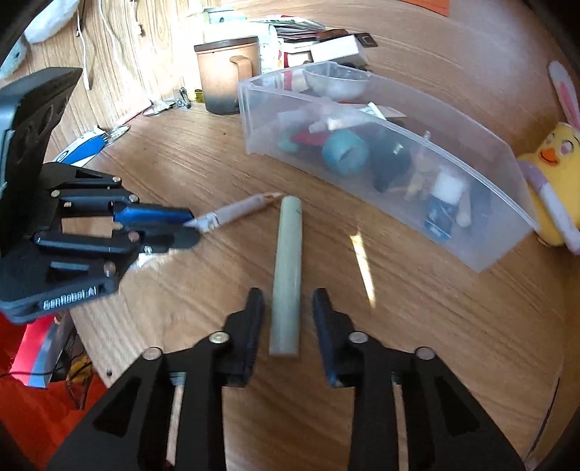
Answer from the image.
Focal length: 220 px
Would you say pixel (255, 307) is behind pixel (309, 280), depth-wise, from the camera's view? Return a boolean. Answer: false
how far apart pixel (305, 358) and pixel (202, 156)
(Unit: inches) Answer: about 8.4 in
please estimate depth for pixel (202, 156)
(Unit: inches) Answer: about 8.6 in
What is the distance between pixel (309, 280) and pixel (443, 334), measured point to point? (Unit: inches) Answer: about 4.0 in
Does pixel (171, 129) appear closer to the camera than pixel (443, 334) in this picture? Return a boolean. Answer: false
From where the camera stands, is pixel (305, 358) or pixel (197, 124) closer? Answer: pixel (305, 358)
Any idea how far pixel (171, 129) is from pixel (255, 307)? (Unit: inches) Answer: about 11.6 in
